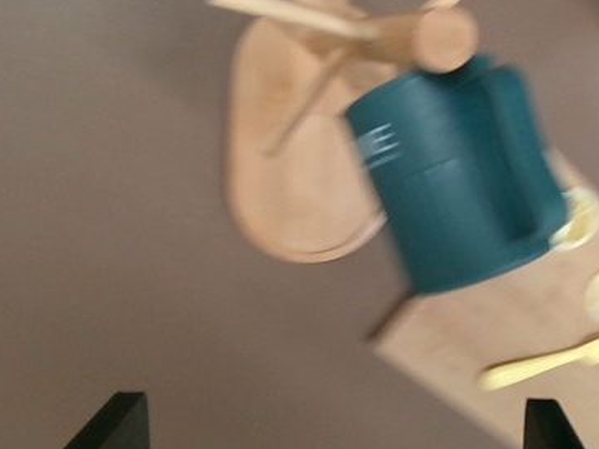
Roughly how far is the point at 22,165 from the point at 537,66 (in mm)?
431

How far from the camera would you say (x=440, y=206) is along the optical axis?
0.27 metres

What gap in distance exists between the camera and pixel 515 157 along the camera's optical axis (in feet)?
0.84

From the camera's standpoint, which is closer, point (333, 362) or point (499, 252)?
point (499, 252)

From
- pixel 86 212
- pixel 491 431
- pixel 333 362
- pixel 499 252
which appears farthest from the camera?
pixel 491 431

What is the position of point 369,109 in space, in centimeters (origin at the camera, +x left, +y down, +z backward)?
(-3.0, -5.0, -27.2)

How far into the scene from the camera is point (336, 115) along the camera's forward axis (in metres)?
0.52

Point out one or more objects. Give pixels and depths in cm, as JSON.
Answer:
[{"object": "cup", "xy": [463, 178], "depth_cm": 26.4}]

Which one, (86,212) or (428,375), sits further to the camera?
(428,375)

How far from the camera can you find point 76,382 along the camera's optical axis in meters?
0.56

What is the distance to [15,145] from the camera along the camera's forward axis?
0.50m

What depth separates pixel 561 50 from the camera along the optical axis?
0.54m

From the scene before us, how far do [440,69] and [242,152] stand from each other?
0.29 meters

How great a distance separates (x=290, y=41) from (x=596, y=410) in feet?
1.57

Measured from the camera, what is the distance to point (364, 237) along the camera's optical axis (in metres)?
0.55

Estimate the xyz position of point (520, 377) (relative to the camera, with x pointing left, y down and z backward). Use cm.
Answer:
(-21.4, 14.8, -60.2)

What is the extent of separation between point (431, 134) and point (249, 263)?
315mm

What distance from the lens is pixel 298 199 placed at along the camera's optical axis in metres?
0.53
